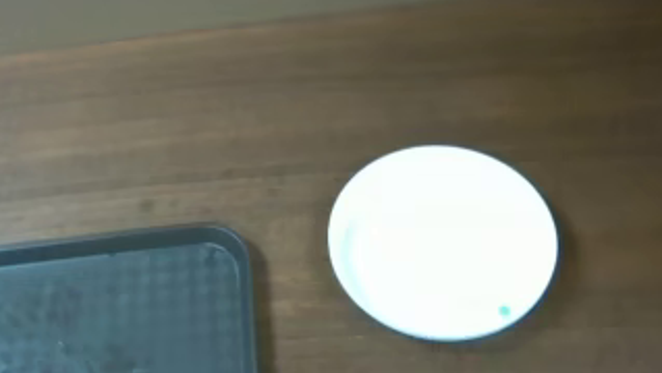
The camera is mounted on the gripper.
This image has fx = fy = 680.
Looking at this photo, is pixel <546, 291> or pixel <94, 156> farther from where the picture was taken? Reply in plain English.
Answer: Pixel <94, 156> is further.
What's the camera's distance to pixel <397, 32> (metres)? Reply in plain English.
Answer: 0.778 metres or so.
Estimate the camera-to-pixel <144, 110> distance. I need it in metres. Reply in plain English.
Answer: Looks like 0.720 metres.
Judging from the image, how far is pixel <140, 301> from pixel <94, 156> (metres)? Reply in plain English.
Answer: They're about 0.189 metres apart.
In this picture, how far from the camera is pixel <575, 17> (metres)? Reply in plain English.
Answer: Maybe 0.777 metres.
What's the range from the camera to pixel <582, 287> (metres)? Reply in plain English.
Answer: It's roughly 0.569 metres from the lens.
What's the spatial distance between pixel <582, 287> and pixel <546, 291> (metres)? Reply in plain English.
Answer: About 0.029 metres.
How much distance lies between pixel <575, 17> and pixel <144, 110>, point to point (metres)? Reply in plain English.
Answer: approx 0.489 metres
